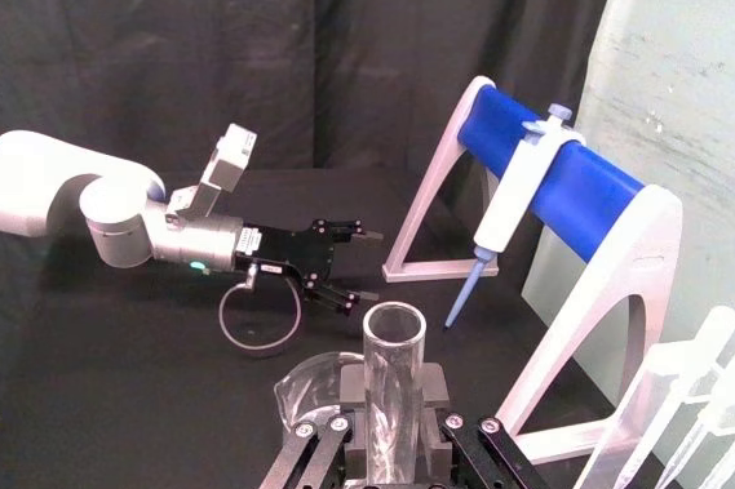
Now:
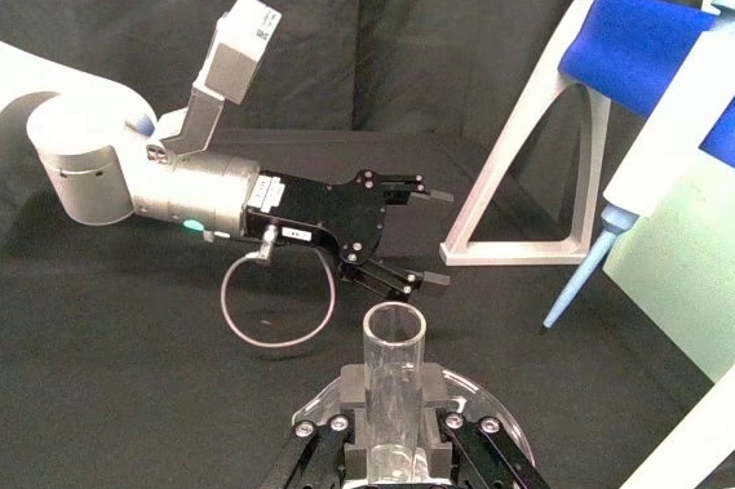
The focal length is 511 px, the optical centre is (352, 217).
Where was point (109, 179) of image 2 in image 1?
[136, 236]
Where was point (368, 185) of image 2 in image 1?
[321, 230]
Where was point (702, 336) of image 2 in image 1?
[603, 326]
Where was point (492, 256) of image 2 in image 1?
[422, 273]
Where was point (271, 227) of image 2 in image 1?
[253, 265]
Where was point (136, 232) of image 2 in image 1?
[148, 268]
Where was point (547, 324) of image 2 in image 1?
[447, 325]
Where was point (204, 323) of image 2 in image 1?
[205, 335]
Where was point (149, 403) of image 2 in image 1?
[171, 393]
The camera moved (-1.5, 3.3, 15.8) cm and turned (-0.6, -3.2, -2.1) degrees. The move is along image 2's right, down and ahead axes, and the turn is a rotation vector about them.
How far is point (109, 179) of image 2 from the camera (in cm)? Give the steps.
Match in image 1: (136, 236)
Lens distortion: small
Corrected for the turn = (136, 236) rotated by (0.6, 3.2, 2.1) degrees = (169, 223)
Shift in x = 169 - 109 = 60 px
Pixels from centre = 169 - 352 = -183 px
Depth = (focal length * move right - pixels from centre * move ahead) / shift = (511 * (-1.5) - (-183) * 15.8) / 60 = (-766.5 - (-2891.4)) / 60 = 2124.9 / 60 = 35.4 cm
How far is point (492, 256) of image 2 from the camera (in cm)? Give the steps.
Match in image 1: (422, 273)
Lens distortion: small
Corrected for the turn = (422, 273) rotated by (0.6, 3.2, 2.1) degrees = (449, 271)
Shift in x = 449 - 492 = -43 px
Pixels from centre = 449 - 352 = 97 px
Depth = (focal length * move right - pixels from centre * move ahead) / shift = (511 * (-1.5) - 97 * 15.8) / (-43) = (-766.5 - 1532.6) / (-43) = -2299.1 / (-43) = 53.5 cm
